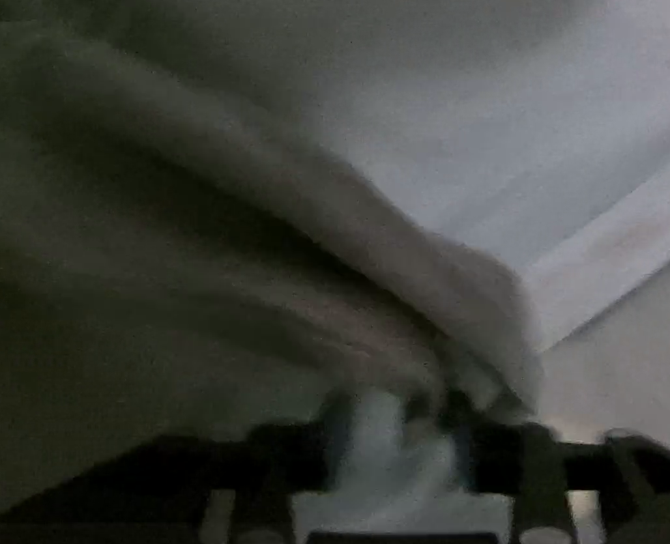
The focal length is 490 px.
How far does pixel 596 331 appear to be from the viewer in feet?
1.69

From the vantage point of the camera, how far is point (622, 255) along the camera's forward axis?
0.48 meters

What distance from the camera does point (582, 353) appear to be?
516 millimetres

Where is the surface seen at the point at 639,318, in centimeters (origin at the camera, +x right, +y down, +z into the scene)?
(35.1, 5.3, 47.9)

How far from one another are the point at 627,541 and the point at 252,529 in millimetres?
51

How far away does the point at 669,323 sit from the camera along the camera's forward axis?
44.7 centimetres

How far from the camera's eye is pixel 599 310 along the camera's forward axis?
52.3 centimetres

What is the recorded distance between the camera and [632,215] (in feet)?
1.52

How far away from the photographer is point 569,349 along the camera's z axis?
20.99 inches

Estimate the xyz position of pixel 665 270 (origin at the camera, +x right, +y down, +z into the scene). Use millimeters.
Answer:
(391, -4, 478)

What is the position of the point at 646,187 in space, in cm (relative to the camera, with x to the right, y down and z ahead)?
(34.1, -9.7, 44.9)

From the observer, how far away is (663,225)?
18.26 inches

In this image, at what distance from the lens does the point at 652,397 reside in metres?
0.42
